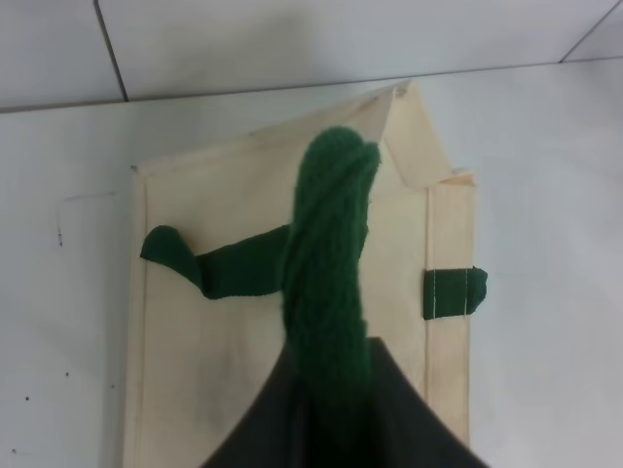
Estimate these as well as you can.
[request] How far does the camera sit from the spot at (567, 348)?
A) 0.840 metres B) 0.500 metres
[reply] B
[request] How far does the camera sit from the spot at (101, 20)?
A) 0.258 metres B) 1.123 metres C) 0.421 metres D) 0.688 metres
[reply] C
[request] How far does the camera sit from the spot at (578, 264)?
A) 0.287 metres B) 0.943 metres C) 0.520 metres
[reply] C
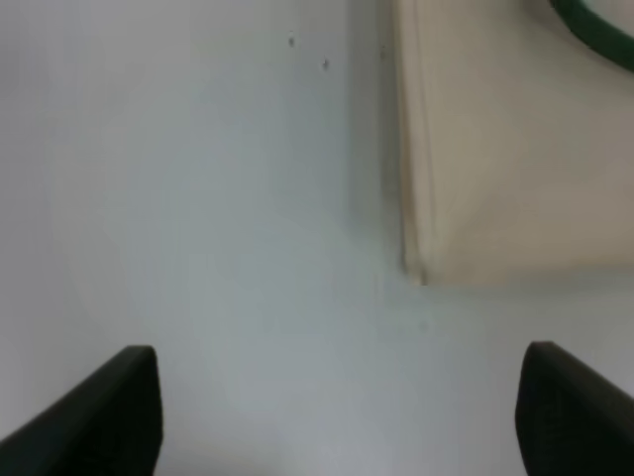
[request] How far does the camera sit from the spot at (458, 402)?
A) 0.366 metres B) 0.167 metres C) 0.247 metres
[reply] A
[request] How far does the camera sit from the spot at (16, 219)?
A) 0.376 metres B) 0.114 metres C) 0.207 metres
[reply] A
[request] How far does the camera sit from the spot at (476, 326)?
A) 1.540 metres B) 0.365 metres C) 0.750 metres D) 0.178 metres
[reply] B
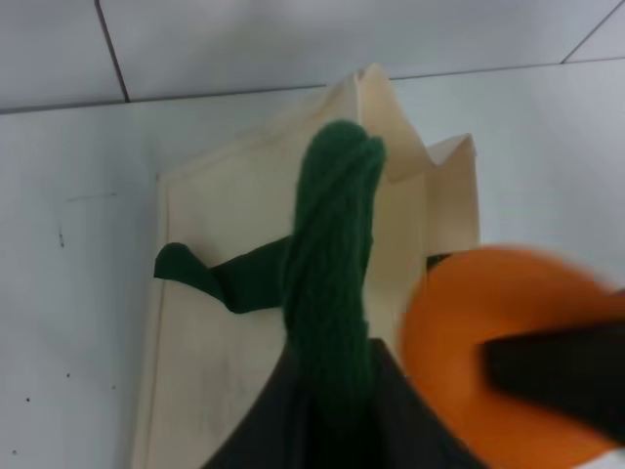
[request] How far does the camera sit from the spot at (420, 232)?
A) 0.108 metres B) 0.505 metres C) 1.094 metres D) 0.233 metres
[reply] B
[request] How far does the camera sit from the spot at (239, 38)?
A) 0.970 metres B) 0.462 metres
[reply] B
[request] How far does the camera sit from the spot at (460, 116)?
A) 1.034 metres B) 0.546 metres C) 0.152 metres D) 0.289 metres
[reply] B
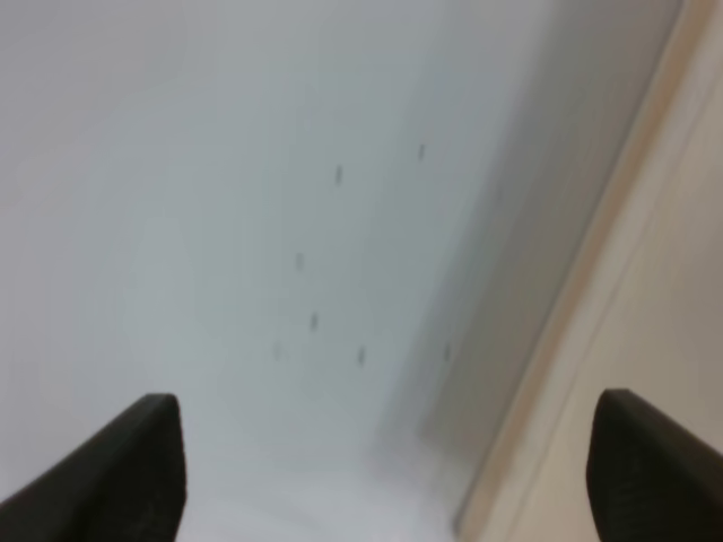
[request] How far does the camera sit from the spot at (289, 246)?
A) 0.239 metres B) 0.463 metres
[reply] A
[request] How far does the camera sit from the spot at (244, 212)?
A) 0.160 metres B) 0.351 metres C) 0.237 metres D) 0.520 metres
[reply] C
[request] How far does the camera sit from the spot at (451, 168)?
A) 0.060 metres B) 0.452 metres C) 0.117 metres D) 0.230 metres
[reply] D
